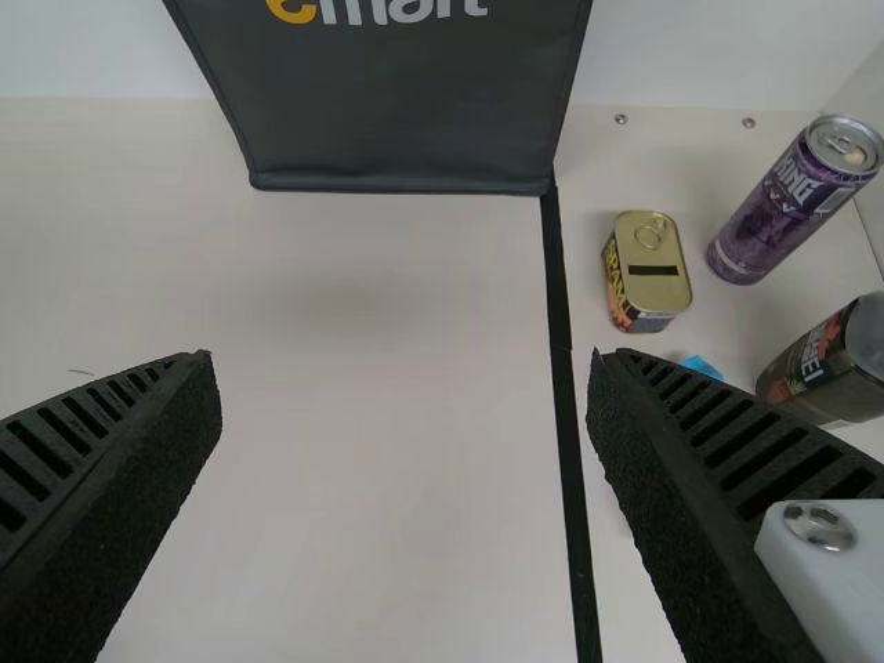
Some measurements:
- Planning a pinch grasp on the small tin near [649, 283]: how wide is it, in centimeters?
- 6.4 centimeters.
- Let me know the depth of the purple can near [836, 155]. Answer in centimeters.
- 37.7 centimeters.
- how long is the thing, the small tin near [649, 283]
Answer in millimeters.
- 109 millimeters.
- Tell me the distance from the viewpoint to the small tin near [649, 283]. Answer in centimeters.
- 45.1 centimeters.
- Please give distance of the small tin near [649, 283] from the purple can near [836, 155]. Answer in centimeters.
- 15.3 centimeters.
